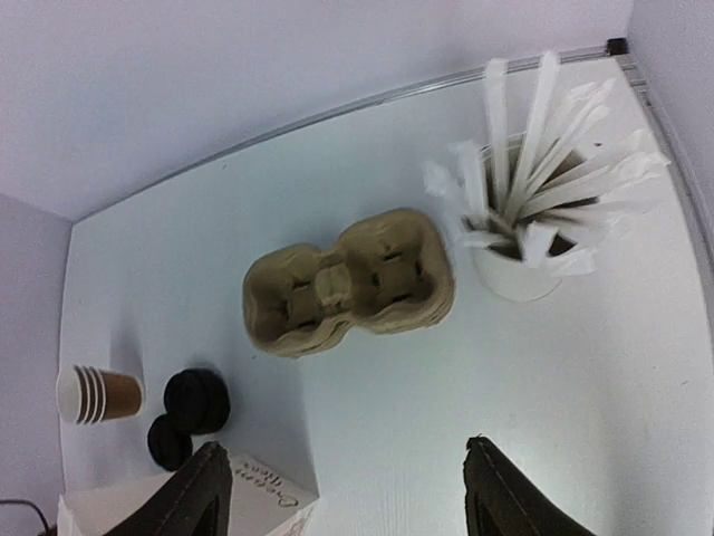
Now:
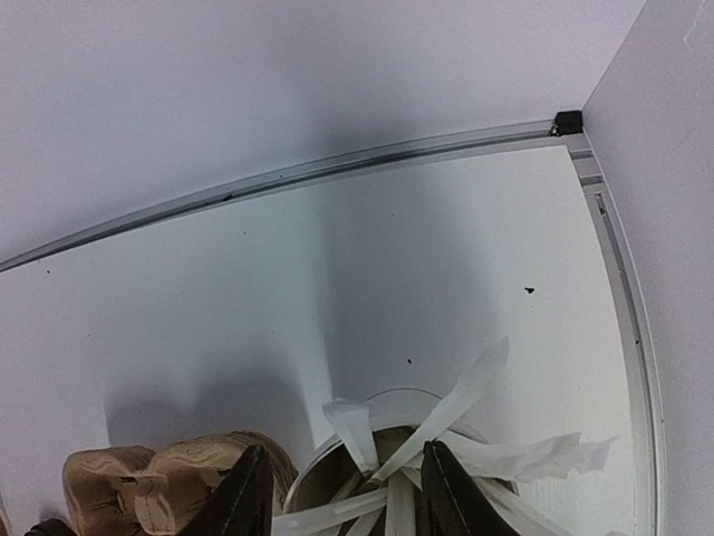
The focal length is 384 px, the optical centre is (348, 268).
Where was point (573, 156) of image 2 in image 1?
[623, 68]
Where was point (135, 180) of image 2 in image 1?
[312, 87]
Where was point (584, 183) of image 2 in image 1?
[633, 85]
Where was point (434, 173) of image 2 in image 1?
[524, 77]
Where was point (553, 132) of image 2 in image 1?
[606, 53]
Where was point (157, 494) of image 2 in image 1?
[340, 263]
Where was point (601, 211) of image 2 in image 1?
[648, 104]
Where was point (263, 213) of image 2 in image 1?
[409, 107]
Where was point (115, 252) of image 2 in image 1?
[289, 143]
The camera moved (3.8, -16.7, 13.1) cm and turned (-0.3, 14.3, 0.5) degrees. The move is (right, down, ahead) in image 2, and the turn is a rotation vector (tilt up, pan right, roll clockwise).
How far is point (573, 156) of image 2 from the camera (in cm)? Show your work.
Match in image 1: (623, 68)
Lens distortion: too large to triangulate
Estimated depth ≈ 33.9 cm
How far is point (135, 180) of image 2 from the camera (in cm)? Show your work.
Match in image 1: (312, 87)
Lens distortion: too large to triangulate
Estimated depth ≈ 33.3 cm
